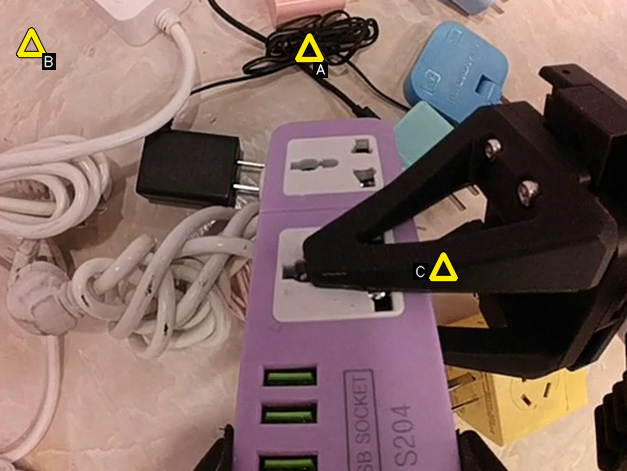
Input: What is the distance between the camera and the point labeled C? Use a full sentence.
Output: The camera sees the point labeled C at a depth of 9.6 cm.
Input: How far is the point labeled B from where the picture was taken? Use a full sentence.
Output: The point labeled B lies at roughly 22.4 cm from the camera.
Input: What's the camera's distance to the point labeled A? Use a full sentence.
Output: In this image, the depth of the point labeled A is roughly 23.1 cm.
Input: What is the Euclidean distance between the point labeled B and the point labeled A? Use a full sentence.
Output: The distance of the point labeled B from the point labeled A is about 18.3 cm.
